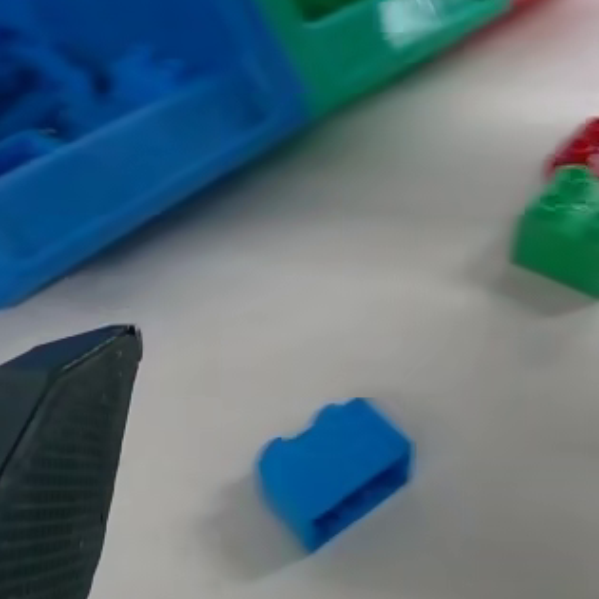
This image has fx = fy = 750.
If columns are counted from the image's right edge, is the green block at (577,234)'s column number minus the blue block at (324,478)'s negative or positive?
negative
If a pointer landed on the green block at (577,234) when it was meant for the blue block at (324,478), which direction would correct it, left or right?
left
